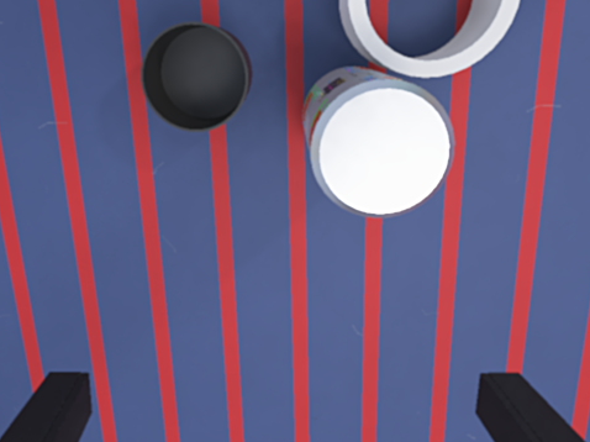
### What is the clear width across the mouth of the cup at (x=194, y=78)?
6 cm

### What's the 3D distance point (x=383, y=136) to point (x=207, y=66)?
16 cm

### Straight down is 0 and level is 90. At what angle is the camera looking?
20°

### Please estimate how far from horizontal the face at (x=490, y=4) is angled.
90°

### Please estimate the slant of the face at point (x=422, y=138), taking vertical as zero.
90°

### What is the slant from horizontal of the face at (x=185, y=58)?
0°

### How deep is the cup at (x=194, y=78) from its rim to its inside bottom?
4 cm

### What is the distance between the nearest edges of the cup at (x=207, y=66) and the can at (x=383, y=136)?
4 cm

